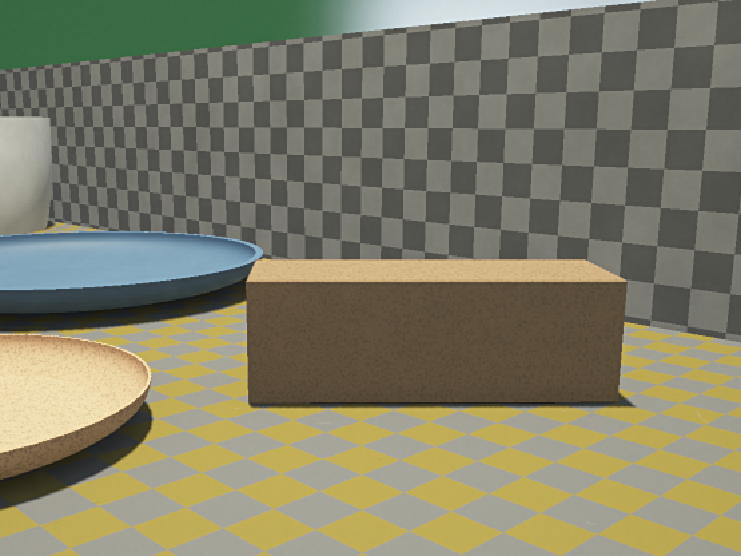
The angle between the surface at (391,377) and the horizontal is 90 deg.
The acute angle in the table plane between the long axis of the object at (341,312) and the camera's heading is 86 deg.
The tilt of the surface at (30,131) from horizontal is 90 deg.
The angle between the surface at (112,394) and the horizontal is 25 deg.
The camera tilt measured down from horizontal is 10 deg.
